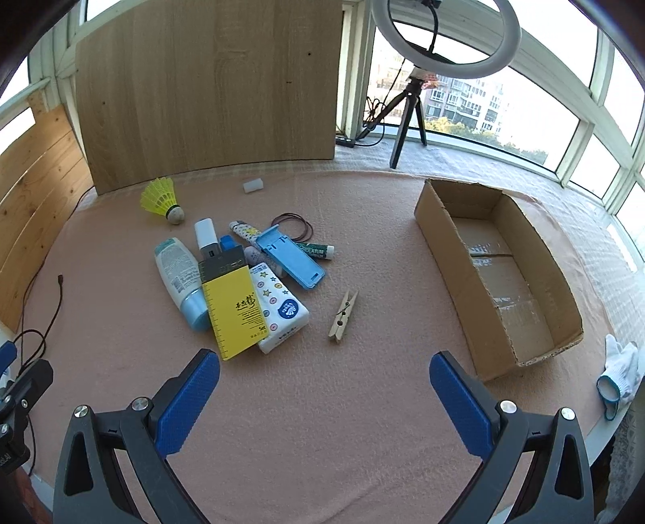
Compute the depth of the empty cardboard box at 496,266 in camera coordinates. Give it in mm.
297mm
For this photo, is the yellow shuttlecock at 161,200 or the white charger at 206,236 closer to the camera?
the white charger
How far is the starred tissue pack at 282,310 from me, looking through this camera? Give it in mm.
219mm
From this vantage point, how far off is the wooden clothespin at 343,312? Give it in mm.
241mm
